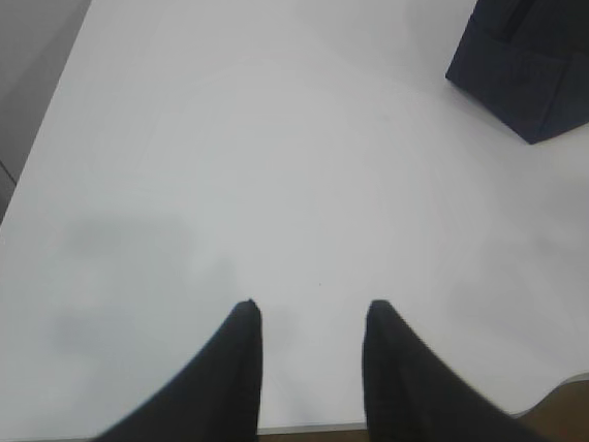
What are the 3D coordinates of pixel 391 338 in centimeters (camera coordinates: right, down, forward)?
(1.8, 2.2, 9.8)

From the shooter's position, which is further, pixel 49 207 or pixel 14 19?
pixel 14 19

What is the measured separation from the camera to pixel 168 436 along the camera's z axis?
0.226 feet

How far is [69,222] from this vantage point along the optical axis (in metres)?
0.451

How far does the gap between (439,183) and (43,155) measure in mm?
379

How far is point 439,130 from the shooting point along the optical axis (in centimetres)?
49.3

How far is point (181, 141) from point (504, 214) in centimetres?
30.8

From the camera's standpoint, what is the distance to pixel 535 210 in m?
0.431

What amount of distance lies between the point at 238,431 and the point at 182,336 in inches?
12.09

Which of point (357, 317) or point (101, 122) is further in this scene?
point (101, 122)

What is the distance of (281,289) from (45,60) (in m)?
0.695

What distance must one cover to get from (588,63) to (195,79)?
0.382m

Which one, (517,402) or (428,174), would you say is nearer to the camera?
(517,402)

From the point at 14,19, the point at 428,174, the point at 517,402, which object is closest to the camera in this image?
the point at 517,402

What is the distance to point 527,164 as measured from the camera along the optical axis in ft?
1.512

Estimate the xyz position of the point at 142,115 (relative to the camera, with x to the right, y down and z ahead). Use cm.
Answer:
(-15.8, -11.0, 53.0)

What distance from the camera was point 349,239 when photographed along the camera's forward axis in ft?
1.393

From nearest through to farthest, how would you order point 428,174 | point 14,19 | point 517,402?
point 517,402 < point 428,174 < point 14,19

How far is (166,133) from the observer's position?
1.677ft

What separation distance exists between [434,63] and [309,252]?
28.0 cm

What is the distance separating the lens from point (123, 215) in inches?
17.81

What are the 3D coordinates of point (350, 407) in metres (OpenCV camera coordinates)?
(0.038, 0.125, 0.346)

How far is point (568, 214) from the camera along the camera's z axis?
1.400ft
